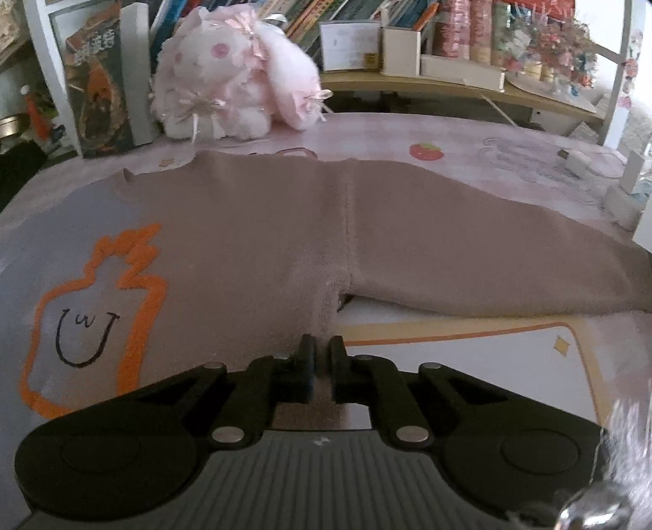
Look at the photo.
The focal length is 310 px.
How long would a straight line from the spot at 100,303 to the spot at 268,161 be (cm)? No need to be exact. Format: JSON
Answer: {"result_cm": 19}
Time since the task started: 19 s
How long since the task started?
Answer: 19 seconds
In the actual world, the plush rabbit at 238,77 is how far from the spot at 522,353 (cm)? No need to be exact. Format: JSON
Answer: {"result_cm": 36}
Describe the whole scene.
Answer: A long-sleeved sweater lies across a table covered with a pale checked cloth, and a black two-fingered gripper reaches in from the bottom. Behind it are a fluffy pink and white plush toy and a shelf holding books and small decorations. A white board with a tan border is partly visible under the sleeve.
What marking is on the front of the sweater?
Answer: An orange outline with a dark smiling face
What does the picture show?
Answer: A black gripper is over a brownish-pink sweater spread on a table, with a pink and white plush toy and a shelf behind it.
